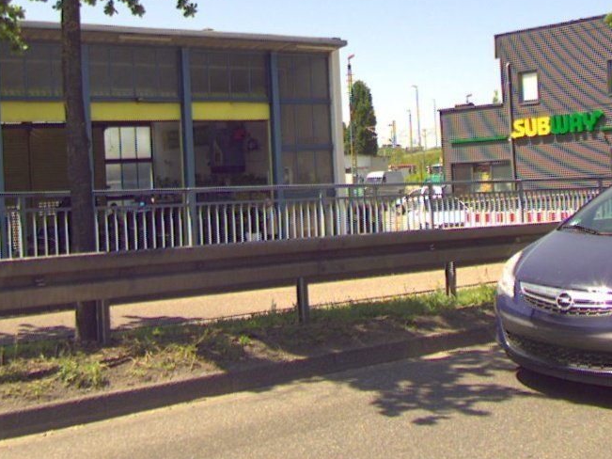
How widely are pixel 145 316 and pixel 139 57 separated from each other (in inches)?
638

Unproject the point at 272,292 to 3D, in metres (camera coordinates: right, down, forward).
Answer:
(-0.41, 0.69, 10.83)

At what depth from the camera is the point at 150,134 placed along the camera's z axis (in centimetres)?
3641

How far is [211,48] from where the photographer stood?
2542cm

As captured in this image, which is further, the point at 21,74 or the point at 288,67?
the point at 288,67

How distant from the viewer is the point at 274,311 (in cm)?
862

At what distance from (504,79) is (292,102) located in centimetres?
1352

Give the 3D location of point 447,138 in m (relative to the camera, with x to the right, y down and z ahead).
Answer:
(5.95, -3.76, 40.55)

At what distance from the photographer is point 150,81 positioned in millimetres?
24196

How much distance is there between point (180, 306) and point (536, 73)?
2997 cm

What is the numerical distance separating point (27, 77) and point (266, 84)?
7462 mm

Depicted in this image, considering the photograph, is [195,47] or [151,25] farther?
[195,47]

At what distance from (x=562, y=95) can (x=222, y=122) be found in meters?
13.8

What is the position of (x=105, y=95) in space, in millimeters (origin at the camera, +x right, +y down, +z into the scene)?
(-5113, -3291, 23293)

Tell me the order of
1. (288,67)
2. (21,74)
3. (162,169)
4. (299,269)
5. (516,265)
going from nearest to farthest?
(516,265)
(299,269)
(21,74)
(288,67)
(162,169)

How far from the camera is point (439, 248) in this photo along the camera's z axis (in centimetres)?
859

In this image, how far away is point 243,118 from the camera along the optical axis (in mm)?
26470

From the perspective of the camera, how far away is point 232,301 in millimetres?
10129

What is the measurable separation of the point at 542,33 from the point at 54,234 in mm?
20840

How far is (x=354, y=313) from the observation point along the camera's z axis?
325 inches

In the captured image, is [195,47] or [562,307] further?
[195,47]

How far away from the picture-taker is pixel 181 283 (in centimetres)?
661

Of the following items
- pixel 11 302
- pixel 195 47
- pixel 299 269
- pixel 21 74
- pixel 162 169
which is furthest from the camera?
pixel 162 169
